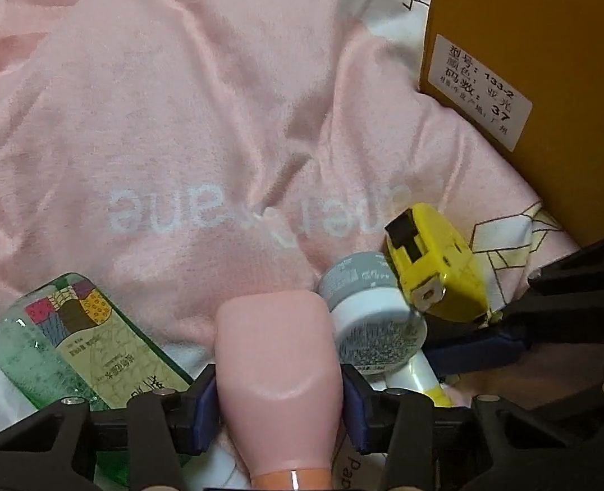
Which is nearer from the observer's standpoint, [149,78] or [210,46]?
[149,78]

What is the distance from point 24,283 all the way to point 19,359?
0.036 metres

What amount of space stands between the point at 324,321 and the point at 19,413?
11.0cm

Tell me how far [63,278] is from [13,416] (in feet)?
0.175

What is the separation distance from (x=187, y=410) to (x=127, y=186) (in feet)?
0.307

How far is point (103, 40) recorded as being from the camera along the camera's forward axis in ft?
0.557

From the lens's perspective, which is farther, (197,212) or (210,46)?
(210,46)

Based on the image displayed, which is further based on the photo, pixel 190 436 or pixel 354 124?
pixel 354 124

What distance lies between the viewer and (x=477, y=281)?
157mm

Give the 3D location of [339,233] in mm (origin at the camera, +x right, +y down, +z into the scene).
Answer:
(16, -5, 183)

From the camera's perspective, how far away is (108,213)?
0.493ft

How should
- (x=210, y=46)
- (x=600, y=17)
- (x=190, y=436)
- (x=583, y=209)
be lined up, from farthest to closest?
(x=210, y=46) → (x=583, y=209) → (x=600, y=17) → (x=190, y=436)

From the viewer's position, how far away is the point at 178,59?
0.182 m

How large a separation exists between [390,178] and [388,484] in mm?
147

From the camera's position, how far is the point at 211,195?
6.37 inches

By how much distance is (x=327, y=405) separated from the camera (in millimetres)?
117

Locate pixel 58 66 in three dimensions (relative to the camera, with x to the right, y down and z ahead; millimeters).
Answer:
(-110, -84, 156)

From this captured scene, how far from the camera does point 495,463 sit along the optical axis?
63 mm

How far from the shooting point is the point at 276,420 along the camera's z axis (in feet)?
0.370

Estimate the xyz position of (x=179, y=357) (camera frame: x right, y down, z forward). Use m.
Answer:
(-0.046, 0.042, 0.149)

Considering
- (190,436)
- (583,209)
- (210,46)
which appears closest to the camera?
(190,436)

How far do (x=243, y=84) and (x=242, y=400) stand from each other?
0.470ft

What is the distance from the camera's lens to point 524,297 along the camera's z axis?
159 millimetres
